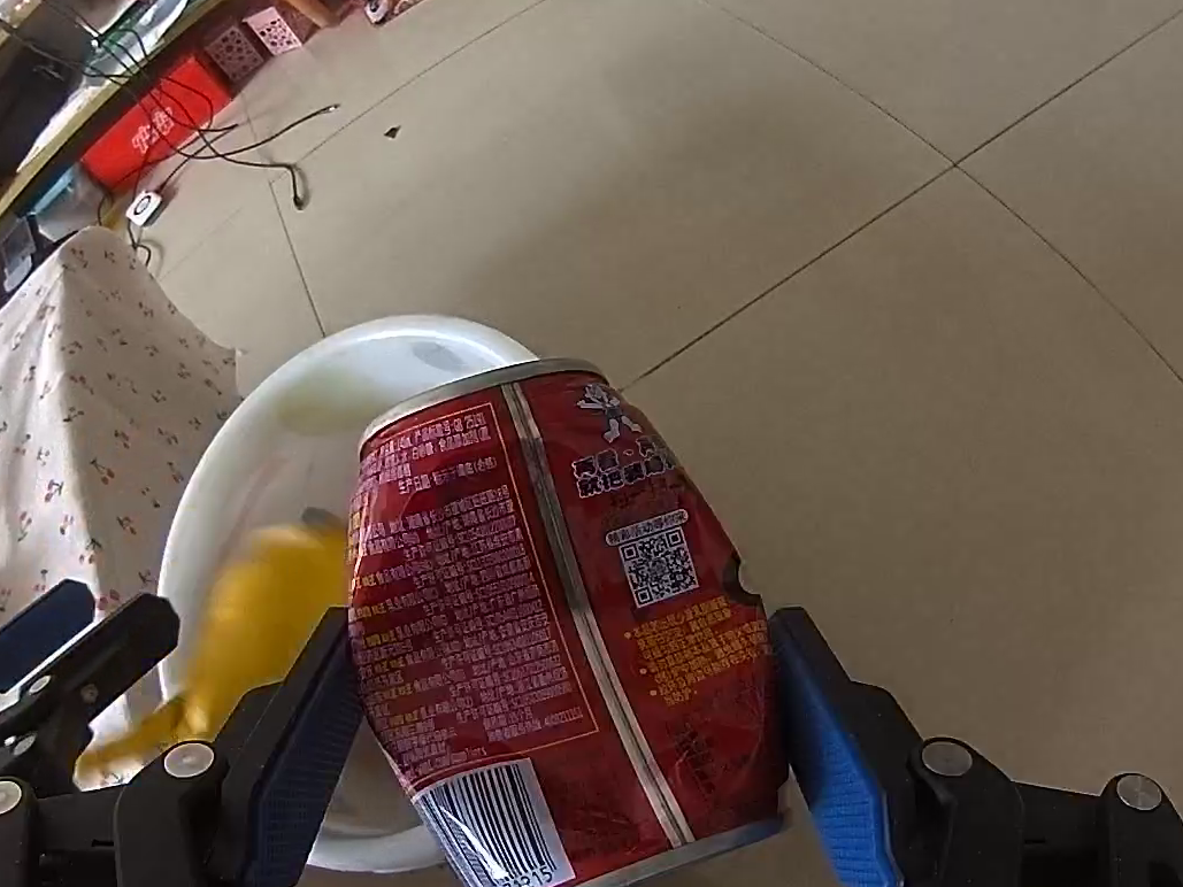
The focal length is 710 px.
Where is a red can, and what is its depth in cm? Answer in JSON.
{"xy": [561, 637], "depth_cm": 9.4}
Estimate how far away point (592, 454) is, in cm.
10.7
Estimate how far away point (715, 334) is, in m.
0.557
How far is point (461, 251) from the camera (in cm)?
68.3
